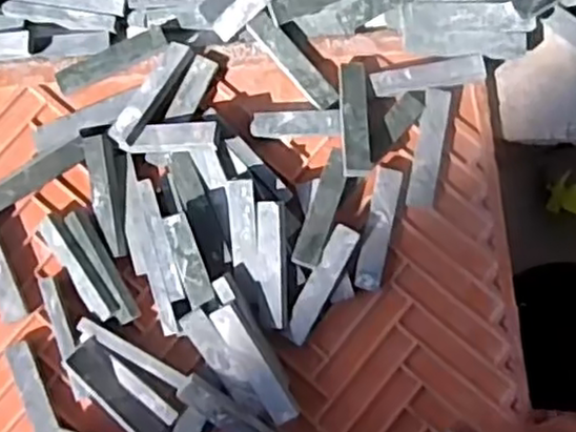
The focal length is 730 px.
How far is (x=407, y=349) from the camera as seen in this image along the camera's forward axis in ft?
1.24

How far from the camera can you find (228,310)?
0.35 metres

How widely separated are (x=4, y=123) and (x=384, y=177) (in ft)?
0.67

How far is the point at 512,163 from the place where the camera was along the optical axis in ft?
2.71

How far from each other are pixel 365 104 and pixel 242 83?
0.225 ft

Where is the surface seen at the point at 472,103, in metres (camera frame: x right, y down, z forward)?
(0.098, -0.060, 0.393)

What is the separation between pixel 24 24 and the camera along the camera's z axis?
1.278 ft

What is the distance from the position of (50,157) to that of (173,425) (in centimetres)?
15.2

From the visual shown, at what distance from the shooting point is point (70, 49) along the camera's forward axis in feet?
1.27

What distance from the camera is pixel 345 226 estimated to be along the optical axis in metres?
0.38

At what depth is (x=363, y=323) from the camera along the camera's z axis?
37.9 centimetres

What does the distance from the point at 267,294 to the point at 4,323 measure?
134 mm

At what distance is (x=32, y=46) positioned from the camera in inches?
15.20

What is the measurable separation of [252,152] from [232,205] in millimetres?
32

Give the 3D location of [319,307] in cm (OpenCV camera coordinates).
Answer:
(1.5, 4.6, 36.8)

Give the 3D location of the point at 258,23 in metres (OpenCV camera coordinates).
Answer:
(-0.016, -0.104, 0.390)

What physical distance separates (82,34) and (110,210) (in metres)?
0.10

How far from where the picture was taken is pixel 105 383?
0.36 m
